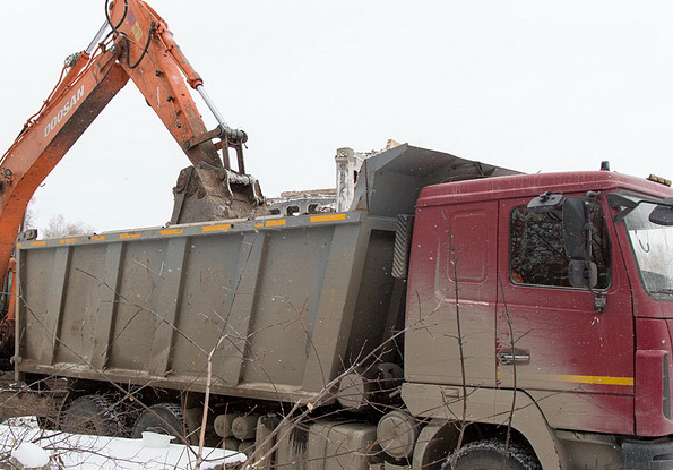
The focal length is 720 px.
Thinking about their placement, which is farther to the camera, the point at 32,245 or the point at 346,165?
the point at 32,245

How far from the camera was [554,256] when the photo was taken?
194 inches

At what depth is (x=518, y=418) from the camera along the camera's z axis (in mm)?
4853

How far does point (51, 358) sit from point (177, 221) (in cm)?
233

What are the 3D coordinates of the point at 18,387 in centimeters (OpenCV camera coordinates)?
(-350, 168, 769)

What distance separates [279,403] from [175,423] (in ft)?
4.18

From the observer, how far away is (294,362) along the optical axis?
20.2 ft

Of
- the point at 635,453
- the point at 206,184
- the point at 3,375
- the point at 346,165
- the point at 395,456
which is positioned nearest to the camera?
the point at 635,453

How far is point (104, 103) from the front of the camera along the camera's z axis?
9586mm

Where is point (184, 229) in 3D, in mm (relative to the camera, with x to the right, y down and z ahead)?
(-1512, -55, 7108)

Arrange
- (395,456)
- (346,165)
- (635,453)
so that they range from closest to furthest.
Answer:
(635,453)
(395,456)
(346,165)

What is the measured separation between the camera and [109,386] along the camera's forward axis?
319 inches

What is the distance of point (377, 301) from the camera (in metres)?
5.99

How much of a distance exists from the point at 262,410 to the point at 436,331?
2.18 m

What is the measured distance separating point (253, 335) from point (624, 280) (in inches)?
127

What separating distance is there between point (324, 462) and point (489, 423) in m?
1.52

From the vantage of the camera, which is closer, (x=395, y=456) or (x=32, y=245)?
(x=395, y=456)

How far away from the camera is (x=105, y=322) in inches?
307

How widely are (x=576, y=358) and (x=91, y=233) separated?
552 cm

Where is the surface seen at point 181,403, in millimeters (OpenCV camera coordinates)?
(-1594, 1733, 7244)

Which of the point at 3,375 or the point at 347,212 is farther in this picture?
the point at 3,375

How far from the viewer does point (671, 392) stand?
4.44 m

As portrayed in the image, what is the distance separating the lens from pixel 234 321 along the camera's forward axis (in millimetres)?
6593
